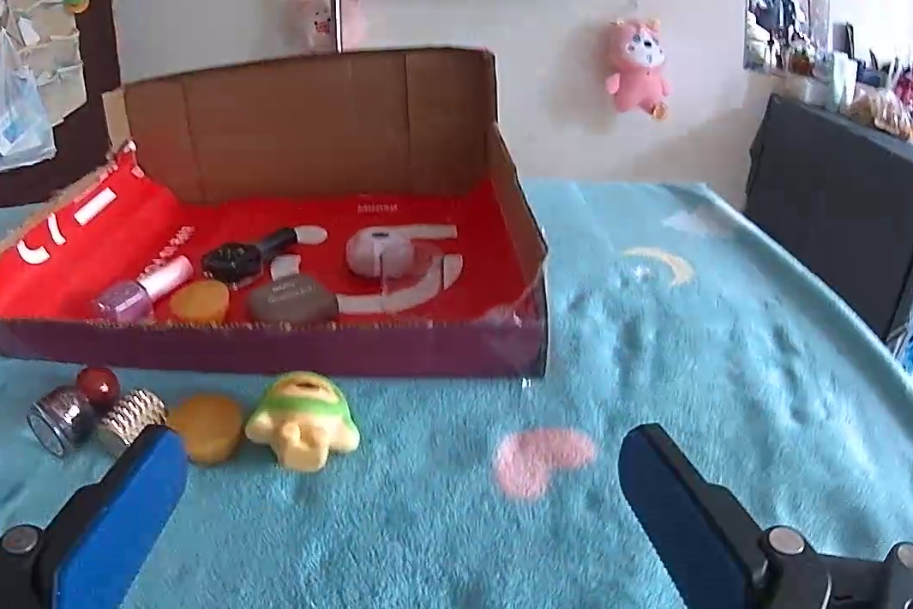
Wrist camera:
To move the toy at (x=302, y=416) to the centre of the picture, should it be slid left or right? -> right
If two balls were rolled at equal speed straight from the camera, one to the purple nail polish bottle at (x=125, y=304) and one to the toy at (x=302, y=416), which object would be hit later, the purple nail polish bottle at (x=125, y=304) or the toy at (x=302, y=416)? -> the purple nail polish bottle
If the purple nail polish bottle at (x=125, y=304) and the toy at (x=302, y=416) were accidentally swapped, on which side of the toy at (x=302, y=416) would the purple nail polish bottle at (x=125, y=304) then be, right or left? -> right
